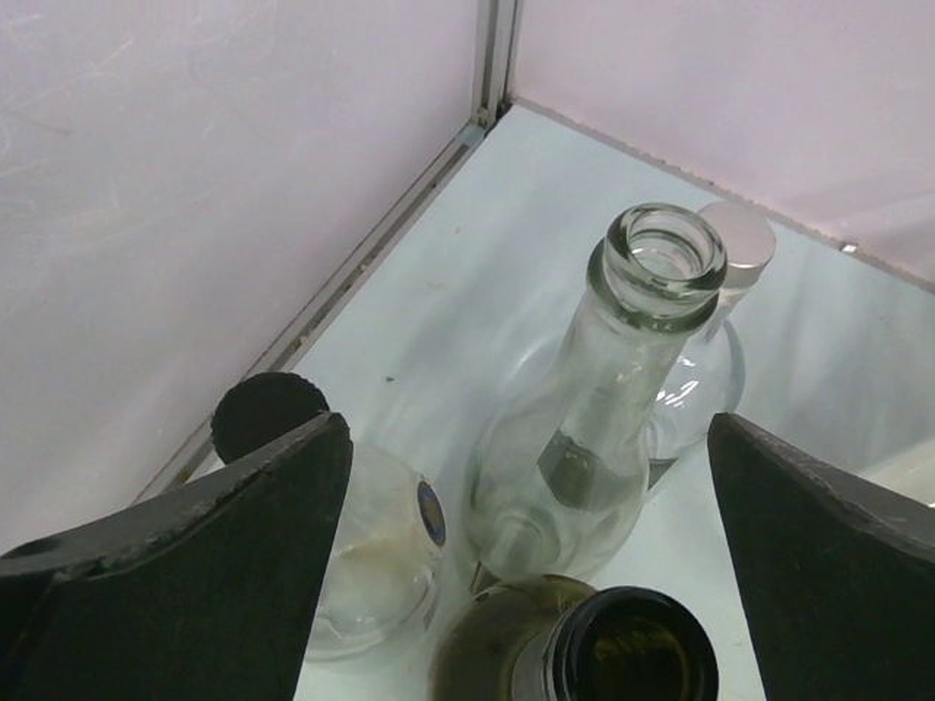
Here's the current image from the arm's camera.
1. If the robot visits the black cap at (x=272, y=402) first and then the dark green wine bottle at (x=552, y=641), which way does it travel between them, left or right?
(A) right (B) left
(A) right
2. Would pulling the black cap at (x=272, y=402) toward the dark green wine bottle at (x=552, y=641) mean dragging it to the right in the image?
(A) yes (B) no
(A) yes
